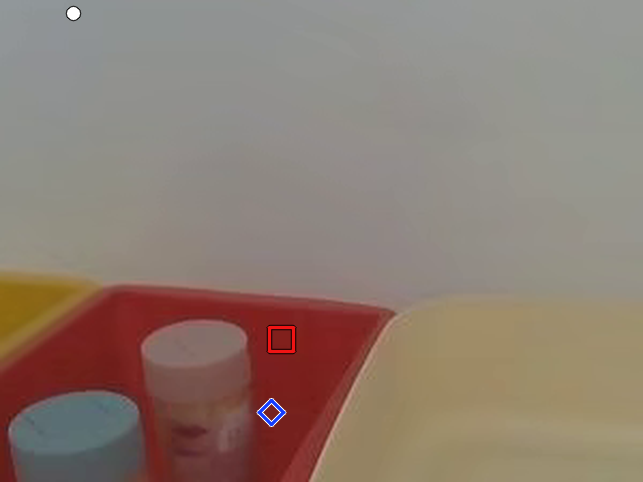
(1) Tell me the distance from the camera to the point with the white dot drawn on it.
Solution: 54.5 centimeters
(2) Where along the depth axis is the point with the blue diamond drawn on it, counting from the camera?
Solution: 49.0 centimeters
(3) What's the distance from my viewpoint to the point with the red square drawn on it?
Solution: 47.9 centimeters
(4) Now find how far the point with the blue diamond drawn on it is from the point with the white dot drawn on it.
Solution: 27.1 centimeters
